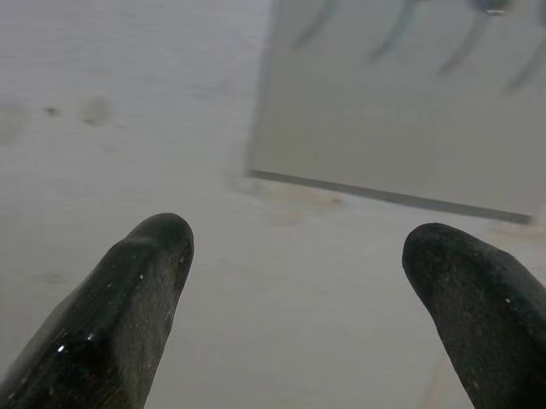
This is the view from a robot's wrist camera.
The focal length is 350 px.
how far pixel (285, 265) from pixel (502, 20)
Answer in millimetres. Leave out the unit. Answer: 293
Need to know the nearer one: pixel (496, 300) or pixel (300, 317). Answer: pixel (496, 300)
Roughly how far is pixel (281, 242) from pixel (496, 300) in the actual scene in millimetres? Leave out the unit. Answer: 303
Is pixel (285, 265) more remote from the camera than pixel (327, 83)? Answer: yes
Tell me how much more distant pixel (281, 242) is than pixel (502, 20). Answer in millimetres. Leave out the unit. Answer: 84
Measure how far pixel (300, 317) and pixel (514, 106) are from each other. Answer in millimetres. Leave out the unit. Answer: 302
